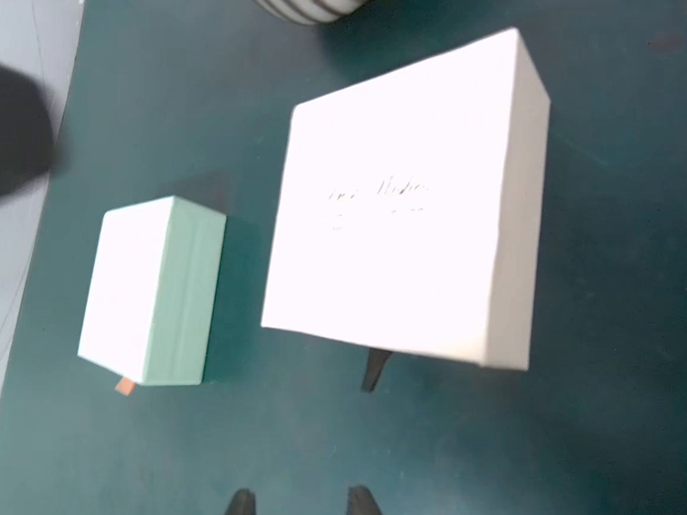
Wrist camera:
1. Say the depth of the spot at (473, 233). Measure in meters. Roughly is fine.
The range from the camera to the spot at (473, 233) is 0.11 meters.
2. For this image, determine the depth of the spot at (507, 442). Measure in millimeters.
The spot at (507, 442) is at a depth of 127 millimeters.
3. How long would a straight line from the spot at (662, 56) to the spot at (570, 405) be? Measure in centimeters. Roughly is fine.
A string stretched from the spot at (662, 56) to the spot at (570, 405) would measure 9 centimeters.
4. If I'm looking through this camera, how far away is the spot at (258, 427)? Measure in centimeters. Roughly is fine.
The camera sees the spot at (258, 427) at a depth of 18 centimeters.
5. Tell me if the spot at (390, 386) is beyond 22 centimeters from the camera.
no
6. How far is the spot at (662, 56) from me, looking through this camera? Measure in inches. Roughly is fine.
The spot at (662, 56) appears at a camera distance of 5 inches.
